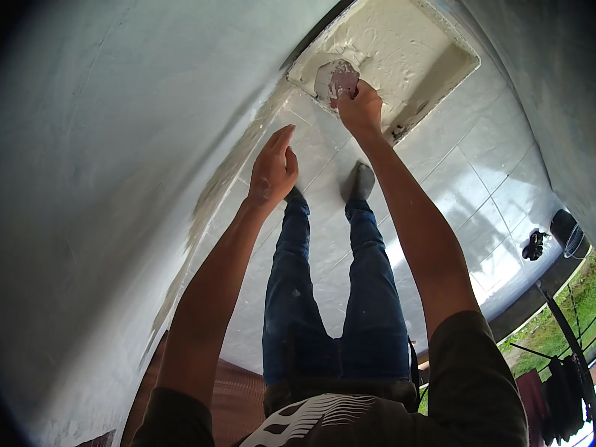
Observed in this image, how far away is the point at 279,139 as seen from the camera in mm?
366

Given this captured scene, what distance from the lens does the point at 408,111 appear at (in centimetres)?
41.4

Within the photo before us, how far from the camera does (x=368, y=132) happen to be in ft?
1.015

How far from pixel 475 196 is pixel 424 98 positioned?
2.923ft

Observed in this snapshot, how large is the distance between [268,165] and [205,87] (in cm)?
17.0

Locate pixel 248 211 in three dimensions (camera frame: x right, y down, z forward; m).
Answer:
(-0.075, -0.018, 0.347)

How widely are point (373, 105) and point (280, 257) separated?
1.639 feet

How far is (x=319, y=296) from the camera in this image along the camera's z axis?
142.3 cm

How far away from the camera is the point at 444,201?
1017mm

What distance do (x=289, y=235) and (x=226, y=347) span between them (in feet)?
6.338

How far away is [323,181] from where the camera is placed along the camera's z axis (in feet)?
3.399

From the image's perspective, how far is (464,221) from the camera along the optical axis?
106.2cm

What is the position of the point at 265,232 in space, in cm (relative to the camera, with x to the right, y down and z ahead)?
(-17.5, 4.6, 121.3)

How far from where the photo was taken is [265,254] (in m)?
1.290

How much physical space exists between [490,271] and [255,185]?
107.94 inches

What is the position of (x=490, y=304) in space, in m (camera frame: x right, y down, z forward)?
(1.638, 0.693, 1.345)

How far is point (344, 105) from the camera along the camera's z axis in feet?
1.068

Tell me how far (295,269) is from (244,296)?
38.95 inches
